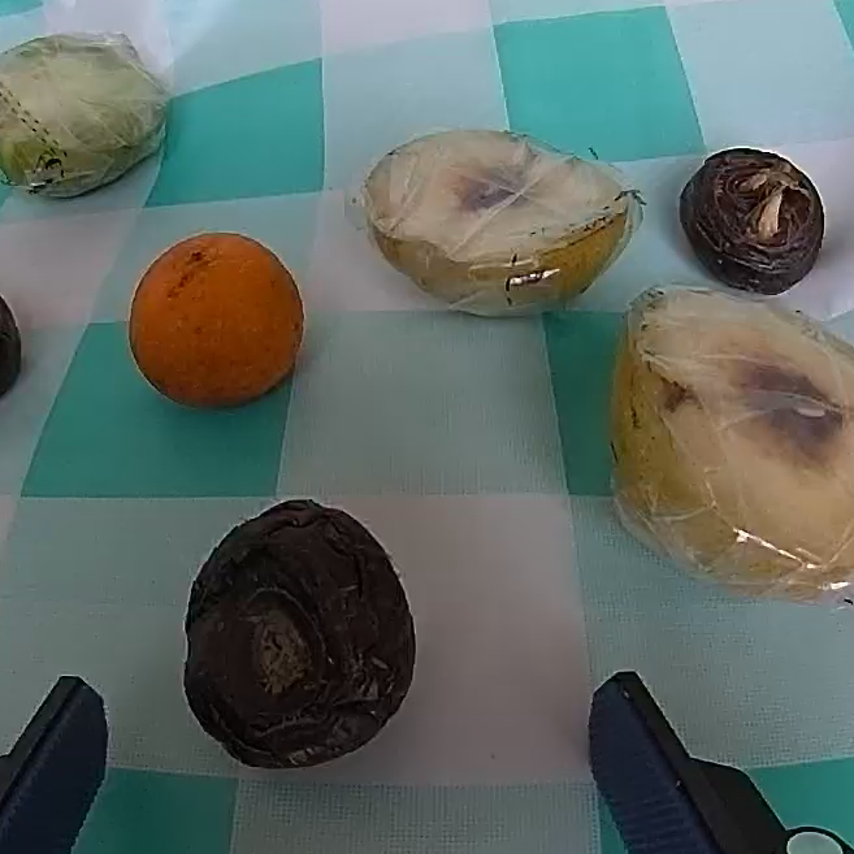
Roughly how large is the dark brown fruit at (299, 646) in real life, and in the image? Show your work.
Actual size ≈ 3.9 cm
Endpoints: (299, 501), (299, 766)
Apparent size = 766 - 501 = 265 px
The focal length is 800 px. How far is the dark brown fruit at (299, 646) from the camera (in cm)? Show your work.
Depth = focal length · actual size / apparent size = 800 · 3.9 / 265 = 11.8 cm
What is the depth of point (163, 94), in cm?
23.8
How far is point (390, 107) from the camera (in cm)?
23.0
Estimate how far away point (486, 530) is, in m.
0.149
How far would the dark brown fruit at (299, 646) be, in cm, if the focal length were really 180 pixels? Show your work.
Depth = focal length · actual size / apparent size = 180 · 3.9 / 265 = 2.6 cm
